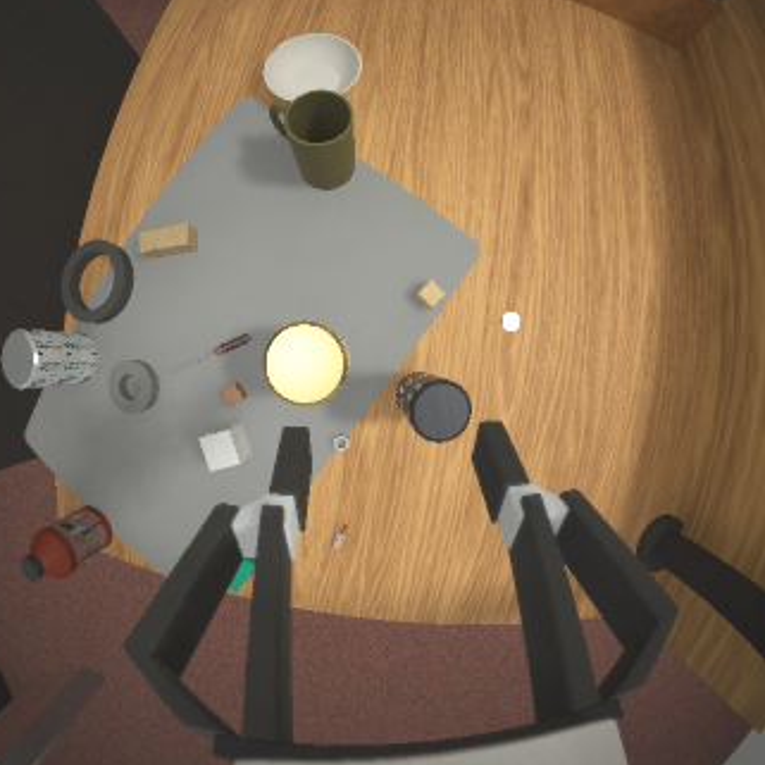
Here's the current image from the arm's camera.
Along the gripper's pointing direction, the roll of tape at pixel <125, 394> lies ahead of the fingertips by 251 mm.
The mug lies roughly 389 mm from the fingertips.
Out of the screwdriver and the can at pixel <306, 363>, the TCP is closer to the can.
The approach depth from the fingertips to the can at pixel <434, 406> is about 143 mm.
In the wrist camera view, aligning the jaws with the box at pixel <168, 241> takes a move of 227 mm left and 20 mm up.
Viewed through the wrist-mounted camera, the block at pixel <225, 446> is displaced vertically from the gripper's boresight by 174 mm down.
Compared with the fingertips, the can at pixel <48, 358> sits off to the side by 347 mm left.
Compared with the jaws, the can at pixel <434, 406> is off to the right.
